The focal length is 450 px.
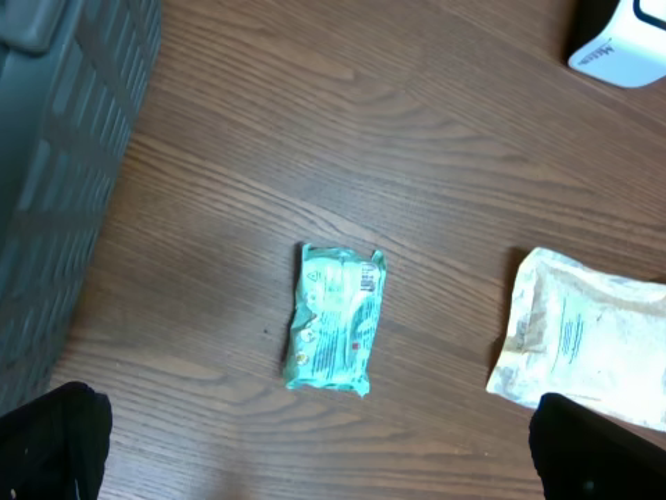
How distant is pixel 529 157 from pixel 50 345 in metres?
0.425

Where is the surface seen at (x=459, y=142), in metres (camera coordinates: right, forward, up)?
(0.117, 0.420, 0.099)

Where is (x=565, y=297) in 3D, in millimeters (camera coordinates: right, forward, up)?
(217, 426, -45)

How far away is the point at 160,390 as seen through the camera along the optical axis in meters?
0.369

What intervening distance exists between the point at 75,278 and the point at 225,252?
0.392ft

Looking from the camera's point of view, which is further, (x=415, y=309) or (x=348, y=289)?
(x=415, y=309)

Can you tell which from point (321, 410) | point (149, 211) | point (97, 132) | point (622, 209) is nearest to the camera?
point (97, 132)

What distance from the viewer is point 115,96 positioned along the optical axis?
0.234 meters

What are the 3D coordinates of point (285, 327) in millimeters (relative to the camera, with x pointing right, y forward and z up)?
(-42, 391, -67)

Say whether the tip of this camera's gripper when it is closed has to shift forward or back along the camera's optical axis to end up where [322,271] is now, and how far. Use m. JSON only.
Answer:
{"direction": "forward", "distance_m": 0.275}

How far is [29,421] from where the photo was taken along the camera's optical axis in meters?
0.072

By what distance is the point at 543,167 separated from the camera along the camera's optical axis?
1.448 feet

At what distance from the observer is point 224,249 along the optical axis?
1.232 feet

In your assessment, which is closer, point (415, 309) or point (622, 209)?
point (415, 309)

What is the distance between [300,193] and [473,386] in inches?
9.73

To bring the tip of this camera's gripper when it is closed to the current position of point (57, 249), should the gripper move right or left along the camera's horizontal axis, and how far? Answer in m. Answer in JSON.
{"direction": "left", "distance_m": 0.132}

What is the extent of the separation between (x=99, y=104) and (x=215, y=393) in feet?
0.843

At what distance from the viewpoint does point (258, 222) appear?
381mm

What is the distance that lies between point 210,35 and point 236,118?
0.230ft

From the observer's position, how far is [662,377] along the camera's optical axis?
0.475m

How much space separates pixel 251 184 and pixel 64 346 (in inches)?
7.79

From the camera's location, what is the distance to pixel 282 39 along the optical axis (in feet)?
1.244

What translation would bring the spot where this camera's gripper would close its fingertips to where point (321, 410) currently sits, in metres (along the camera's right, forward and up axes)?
(-0.007, 0.306, -0.109)

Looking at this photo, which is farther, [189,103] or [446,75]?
[446,75]

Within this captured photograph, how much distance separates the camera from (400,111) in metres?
0.406

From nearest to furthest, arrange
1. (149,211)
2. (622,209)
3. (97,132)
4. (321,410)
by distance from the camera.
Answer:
1. (97,132)
2. (149,211)
3. (321,410)
4. (622,209)

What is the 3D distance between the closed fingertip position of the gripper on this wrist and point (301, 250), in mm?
298
